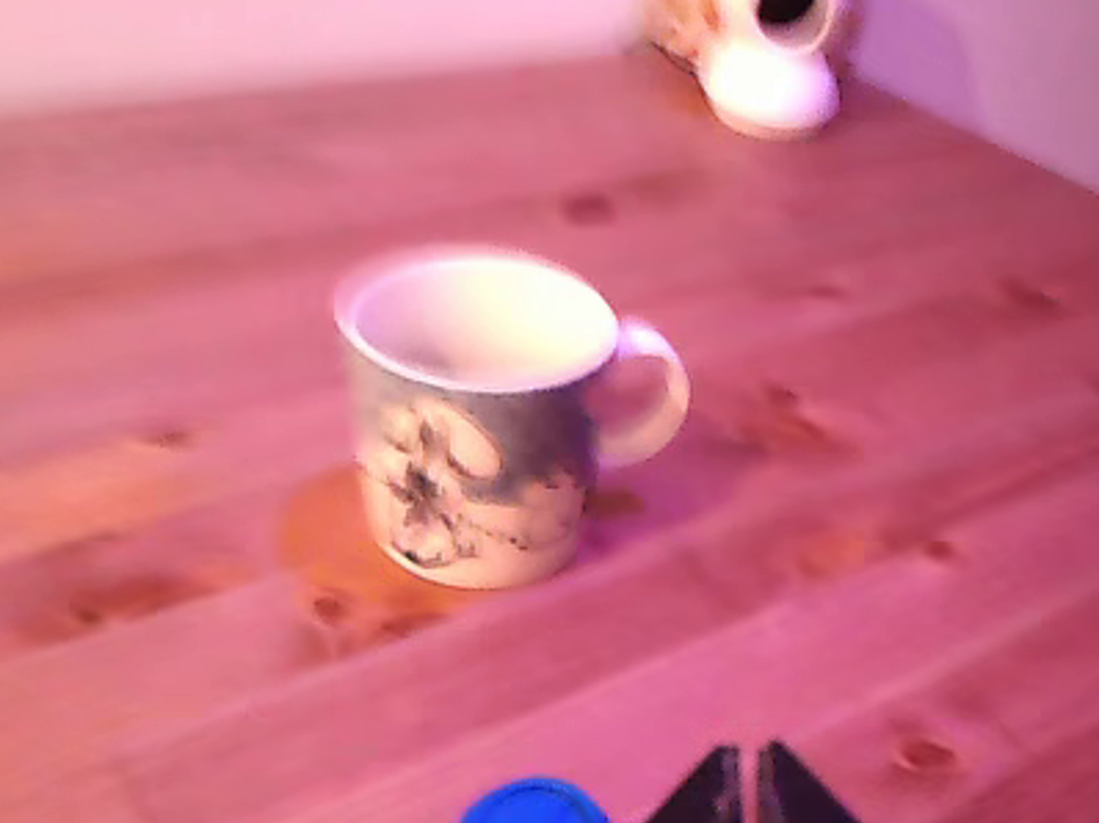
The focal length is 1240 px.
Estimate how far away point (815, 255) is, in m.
0.640
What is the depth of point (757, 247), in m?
0.640
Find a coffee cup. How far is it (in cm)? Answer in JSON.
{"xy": [476, 346], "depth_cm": 42.9}
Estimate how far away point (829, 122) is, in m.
0.802
